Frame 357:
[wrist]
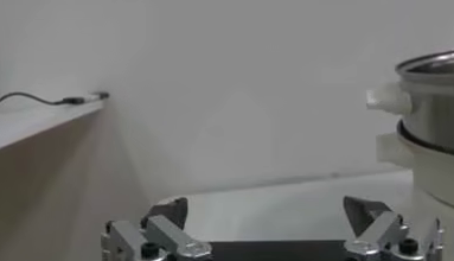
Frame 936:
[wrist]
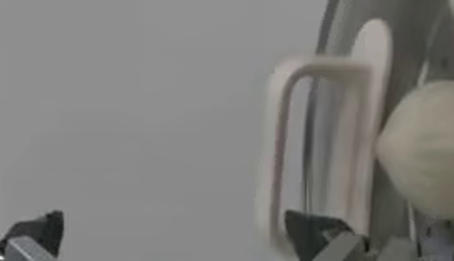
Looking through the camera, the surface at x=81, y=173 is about 526 millimetres away.
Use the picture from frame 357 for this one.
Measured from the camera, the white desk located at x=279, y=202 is 662 millimetres away.
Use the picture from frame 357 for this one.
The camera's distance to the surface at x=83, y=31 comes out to 750 millimetres.
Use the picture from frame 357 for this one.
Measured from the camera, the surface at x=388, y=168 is 702 millimetres away.
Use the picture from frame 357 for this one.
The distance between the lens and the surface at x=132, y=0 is 720 millimetres.
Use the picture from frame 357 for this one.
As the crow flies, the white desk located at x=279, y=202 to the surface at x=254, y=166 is 108 millimetres.
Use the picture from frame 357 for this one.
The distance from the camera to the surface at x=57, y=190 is 837 millimetres.
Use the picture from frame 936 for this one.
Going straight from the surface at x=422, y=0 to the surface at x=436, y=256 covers 158 millimetres.
